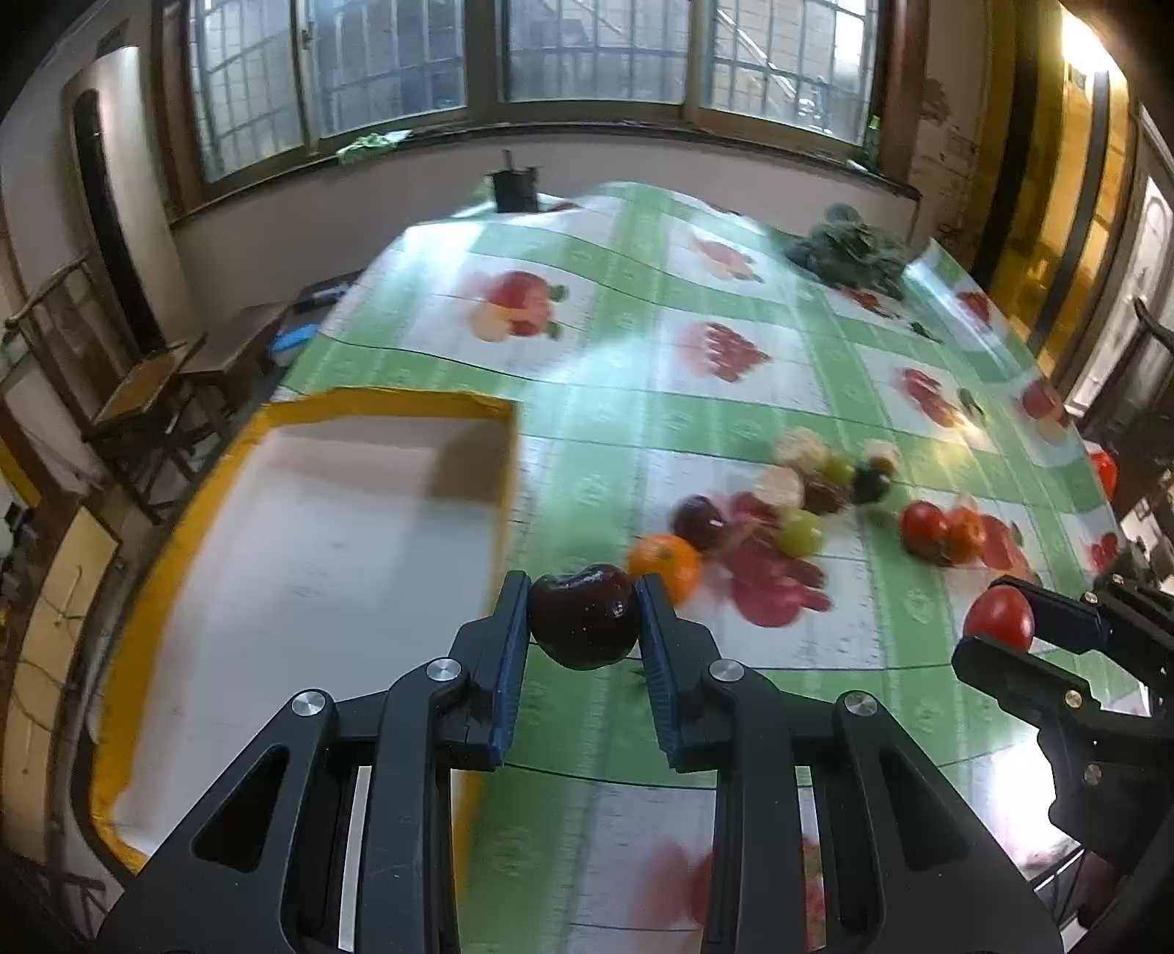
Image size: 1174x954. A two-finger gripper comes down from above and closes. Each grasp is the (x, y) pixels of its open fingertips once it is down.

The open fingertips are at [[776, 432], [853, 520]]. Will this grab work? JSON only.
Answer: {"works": true}

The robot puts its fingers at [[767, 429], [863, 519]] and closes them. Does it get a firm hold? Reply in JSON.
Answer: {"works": true}

